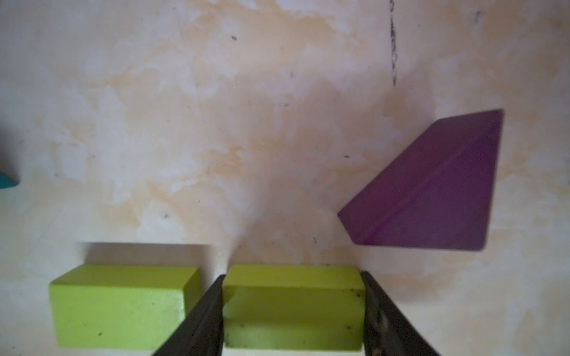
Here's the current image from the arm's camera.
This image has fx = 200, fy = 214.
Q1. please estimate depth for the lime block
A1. 8.2 cm

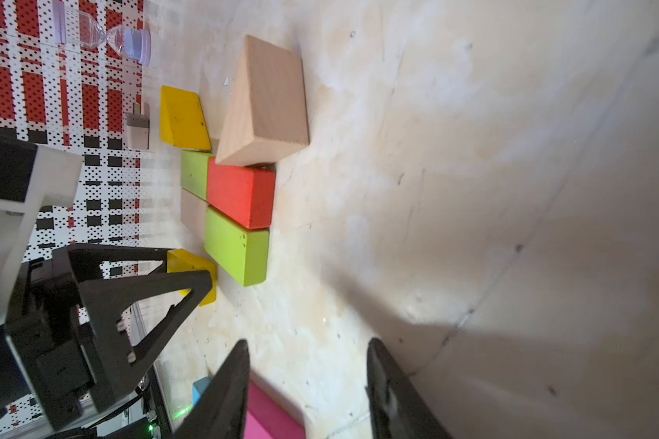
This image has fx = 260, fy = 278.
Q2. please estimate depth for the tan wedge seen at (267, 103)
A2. 10.9 cm

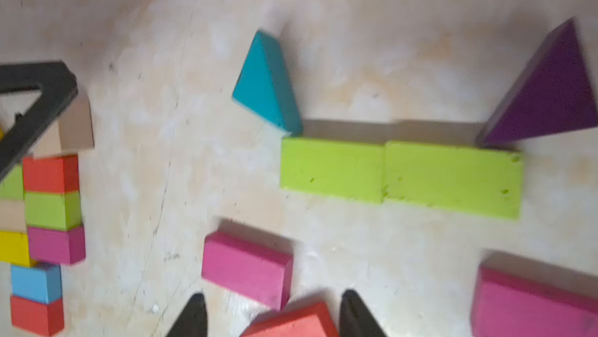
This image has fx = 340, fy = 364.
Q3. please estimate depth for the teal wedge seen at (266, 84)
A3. 19.0 cm

